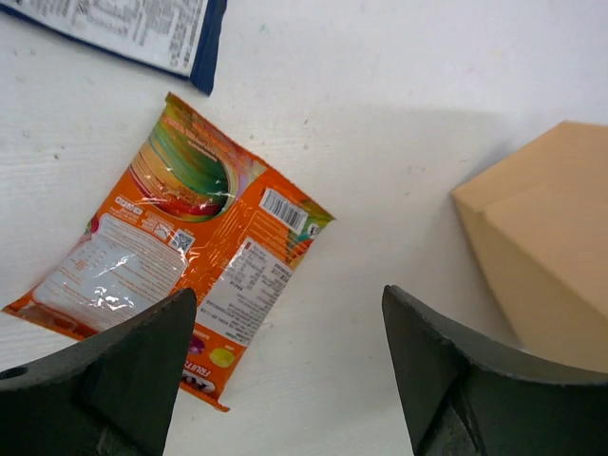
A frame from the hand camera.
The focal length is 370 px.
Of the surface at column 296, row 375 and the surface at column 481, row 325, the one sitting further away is the surface at column 481, row 325.
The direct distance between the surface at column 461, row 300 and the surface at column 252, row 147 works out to 24 centimeters.
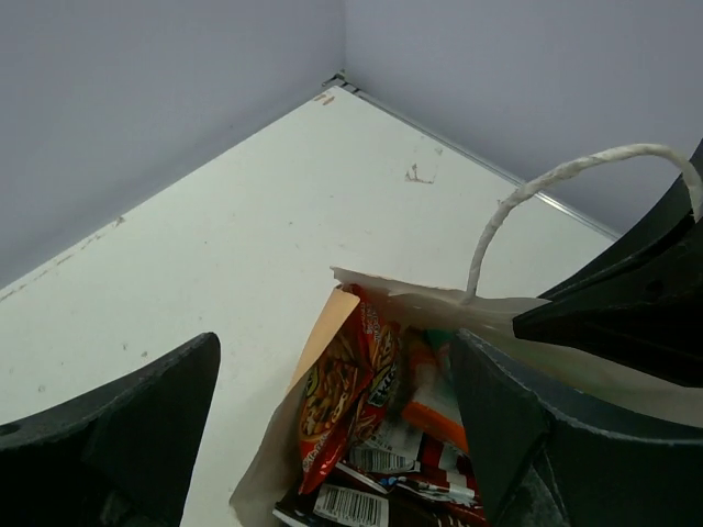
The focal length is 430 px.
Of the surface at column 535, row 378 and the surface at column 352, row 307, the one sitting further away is the surface at column 352, row 307.
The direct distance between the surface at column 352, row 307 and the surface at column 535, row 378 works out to 12 centimeters.
